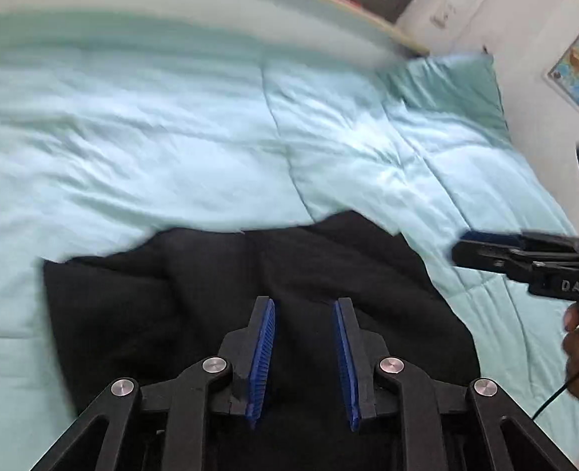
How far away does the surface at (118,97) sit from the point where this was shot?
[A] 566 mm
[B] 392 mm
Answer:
B
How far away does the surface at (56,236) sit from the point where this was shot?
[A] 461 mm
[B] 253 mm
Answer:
B
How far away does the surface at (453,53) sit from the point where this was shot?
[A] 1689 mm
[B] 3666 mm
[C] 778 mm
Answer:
C
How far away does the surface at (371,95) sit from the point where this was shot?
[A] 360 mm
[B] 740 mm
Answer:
B
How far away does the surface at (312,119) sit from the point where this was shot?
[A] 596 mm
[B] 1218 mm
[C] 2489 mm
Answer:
A
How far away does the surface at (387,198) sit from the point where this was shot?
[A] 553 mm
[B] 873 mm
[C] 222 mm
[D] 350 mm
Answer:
A
